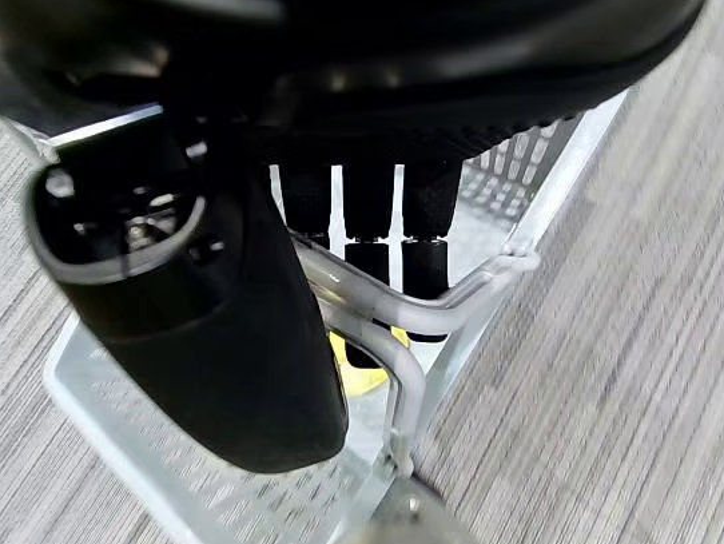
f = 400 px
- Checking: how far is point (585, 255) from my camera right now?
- 63.6 cm
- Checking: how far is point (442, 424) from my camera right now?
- 57.6 cm
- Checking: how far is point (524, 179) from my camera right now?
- 34.7 cm
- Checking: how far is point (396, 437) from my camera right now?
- 15.8 cm
